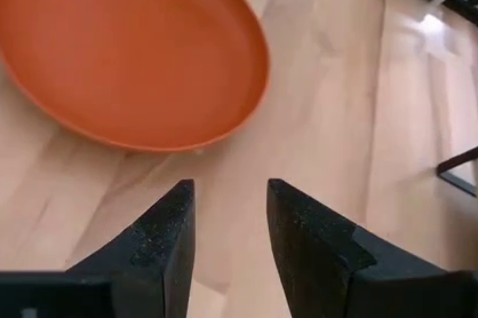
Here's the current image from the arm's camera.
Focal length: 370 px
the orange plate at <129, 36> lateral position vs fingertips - left 6.3 centimetres
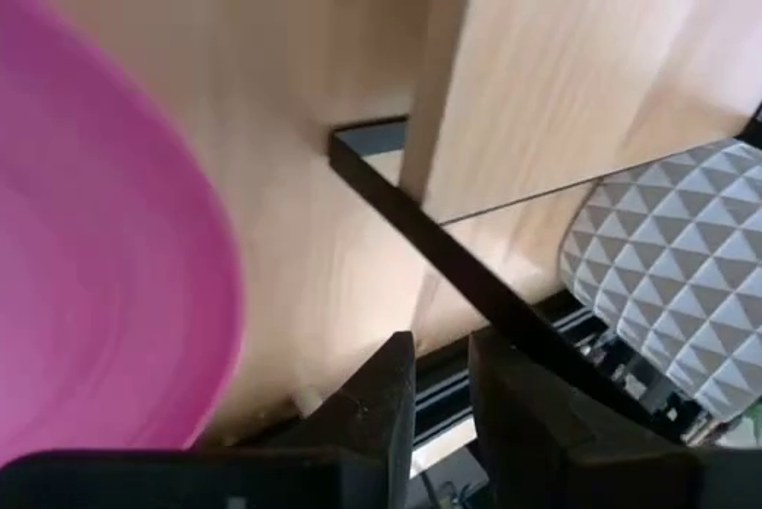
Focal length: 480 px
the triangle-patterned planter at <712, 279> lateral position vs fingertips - right 14.4 centimetres
